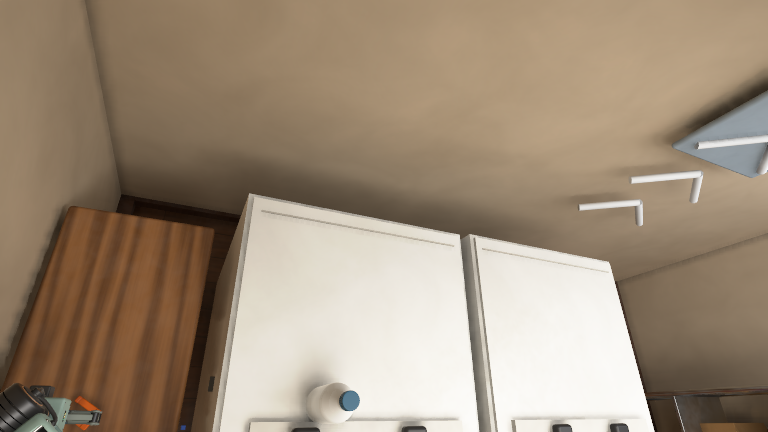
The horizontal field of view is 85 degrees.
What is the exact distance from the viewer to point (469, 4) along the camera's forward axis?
43.24 inches

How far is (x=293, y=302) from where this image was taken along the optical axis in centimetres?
116.6

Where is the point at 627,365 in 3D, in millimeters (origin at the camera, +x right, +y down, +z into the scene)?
(933, 573, 1597)

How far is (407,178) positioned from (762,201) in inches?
71.79

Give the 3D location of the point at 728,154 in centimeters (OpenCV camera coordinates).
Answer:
(129.6, -23.1, 156.8)

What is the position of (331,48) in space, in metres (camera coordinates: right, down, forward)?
(-0.154, -0.491, 1.222)

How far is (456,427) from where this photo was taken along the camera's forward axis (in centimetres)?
120.1

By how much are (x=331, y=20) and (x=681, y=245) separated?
8.545 feet

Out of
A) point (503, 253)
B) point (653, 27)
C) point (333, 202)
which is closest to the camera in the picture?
point (653, 27)

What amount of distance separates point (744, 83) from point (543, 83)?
26.08 inches

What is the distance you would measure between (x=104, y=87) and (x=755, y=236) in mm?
3389

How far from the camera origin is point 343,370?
3.766 feet

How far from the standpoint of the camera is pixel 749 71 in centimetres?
131.9

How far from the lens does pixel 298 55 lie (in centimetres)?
124.4

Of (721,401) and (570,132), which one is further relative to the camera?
(721,401)

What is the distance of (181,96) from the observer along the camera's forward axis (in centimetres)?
139.4

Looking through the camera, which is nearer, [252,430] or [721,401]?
[252,430]

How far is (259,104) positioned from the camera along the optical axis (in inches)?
56.40

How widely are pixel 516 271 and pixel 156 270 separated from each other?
3.965 feet

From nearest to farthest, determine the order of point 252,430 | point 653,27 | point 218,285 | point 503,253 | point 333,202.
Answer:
point 252,430, point 653,27, point 503,253, point 218,285, point 333,202

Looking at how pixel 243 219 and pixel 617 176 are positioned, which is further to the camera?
pixel 617 176

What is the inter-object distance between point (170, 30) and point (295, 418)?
3.601 feet

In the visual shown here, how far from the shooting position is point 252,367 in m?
1.053
